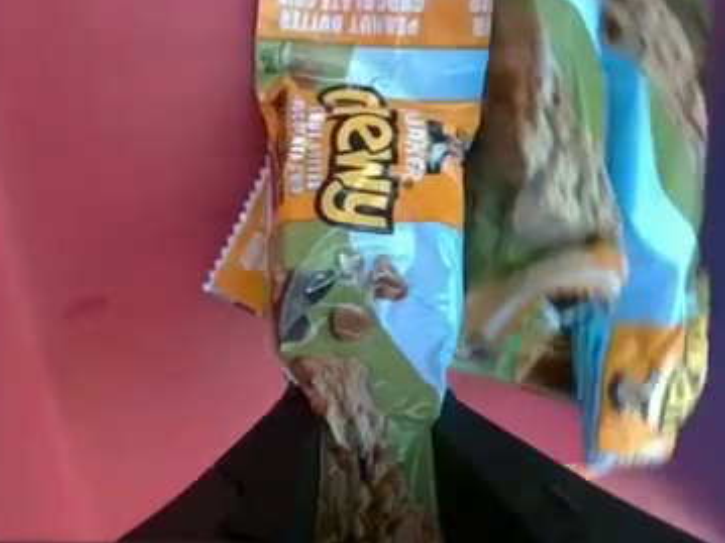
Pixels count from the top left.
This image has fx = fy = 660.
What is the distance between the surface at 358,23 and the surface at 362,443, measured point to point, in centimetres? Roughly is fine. 7 centimetres
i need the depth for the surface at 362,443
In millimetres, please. 90 millimetres
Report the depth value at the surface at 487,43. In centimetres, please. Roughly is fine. 12 centimetres
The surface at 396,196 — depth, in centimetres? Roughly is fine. 10 centimetres
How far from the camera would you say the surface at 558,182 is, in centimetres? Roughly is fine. 12 centimetres
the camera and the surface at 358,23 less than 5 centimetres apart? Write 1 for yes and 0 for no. 0
